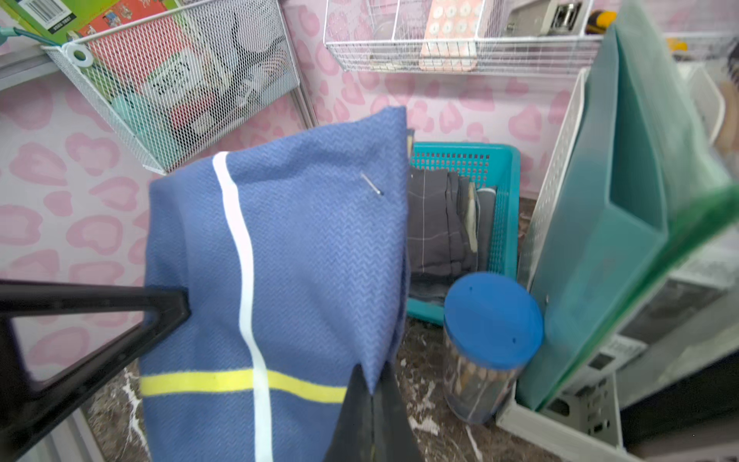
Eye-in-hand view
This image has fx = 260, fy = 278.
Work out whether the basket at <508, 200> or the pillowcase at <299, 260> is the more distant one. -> basket
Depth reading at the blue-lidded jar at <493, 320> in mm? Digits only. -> 190
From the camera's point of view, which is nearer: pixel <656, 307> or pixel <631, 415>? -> pixel <656, 307>
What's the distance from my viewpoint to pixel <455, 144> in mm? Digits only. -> 528
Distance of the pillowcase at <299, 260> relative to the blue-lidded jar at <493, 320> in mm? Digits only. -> 152
